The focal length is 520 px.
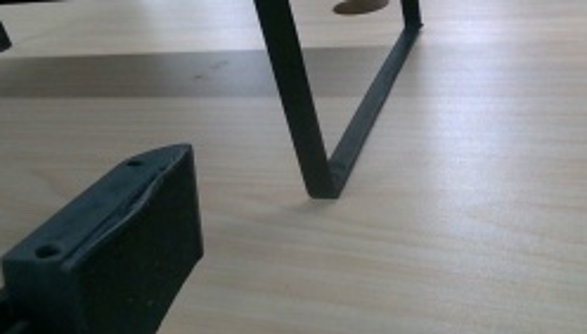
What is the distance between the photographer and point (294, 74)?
14.0 cm

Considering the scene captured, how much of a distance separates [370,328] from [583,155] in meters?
0.097

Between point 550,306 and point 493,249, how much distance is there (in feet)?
0.074

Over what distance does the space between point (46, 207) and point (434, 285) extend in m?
0.151

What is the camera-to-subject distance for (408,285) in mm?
133

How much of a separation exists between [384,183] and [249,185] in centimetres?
4.9

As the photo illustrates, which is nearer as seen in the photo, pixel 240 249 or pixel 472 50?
pixel 240 249

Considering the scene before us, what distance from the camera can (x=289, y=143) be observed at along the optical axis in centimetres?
20.9

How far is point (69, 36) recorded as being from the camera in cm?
41.8

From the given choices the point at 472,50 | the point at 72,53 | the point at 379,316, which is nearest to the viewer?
the point at 379,316

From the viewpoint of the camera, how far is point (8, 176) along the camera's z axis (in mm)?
238

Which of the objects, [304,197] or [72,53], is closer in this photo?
[304,197]

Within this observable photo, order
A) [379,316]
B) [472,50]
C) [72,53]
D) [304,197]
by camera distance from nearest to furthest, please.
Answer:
[379,316] < [304,197] < [472,50] < [72,53]

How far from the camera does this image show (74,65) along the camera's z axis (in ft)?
1.165

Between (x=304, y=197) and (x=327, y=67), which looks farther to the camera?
(x=327, y=67)

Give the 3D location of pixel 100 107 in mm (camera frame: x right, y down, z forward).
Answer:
(-99, -31, 283)

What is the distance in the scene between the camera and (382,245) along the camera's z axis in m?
0.148

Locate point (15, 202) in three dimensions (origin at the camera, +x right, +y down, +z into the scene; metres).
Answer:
(-0.106, 0.013, 0.217)

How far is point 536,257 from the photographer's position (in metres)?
0.131

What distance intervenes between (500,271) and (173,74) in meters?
0.229

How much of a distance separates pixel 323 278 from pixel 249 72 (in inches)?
6.63

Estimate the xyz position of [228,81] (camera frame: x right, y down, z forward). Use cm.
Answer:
(-3.4, -4.6, 28.1)

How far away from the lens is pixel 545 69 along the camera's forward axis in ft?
0.716
